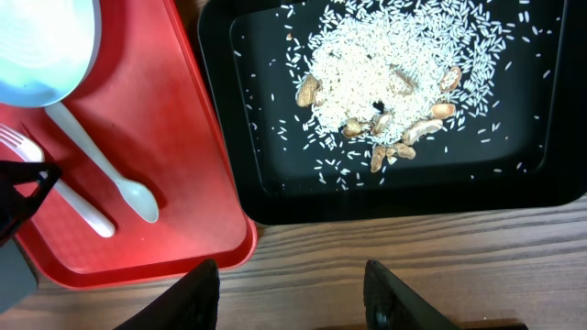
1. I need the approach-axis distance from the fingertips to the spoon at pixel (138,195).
~19.6 cm.
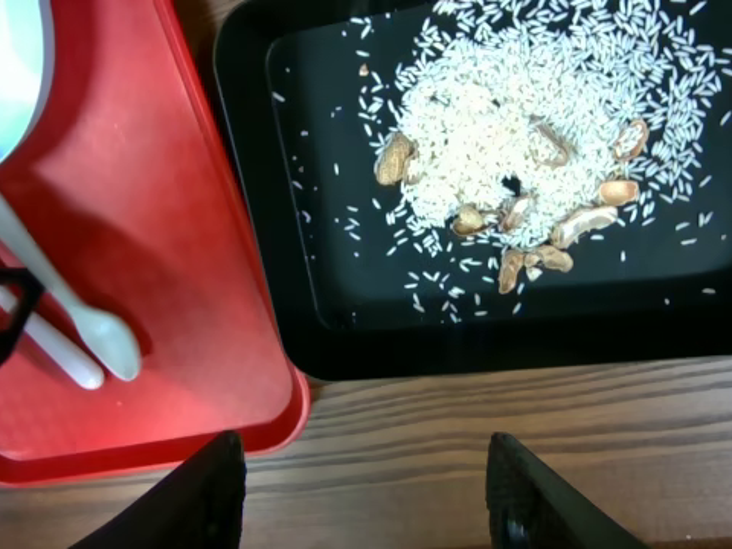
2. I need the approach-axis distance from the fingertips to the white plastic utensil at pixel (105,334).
~19.5 cm.
